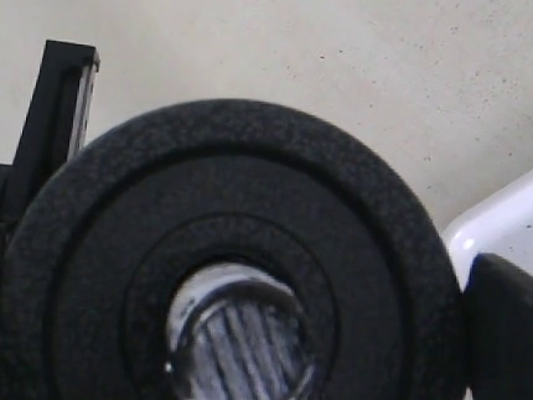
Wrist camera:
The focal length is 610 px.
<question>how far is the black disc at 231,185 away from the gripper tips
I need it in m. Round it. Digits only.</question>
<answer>0.03</answer>
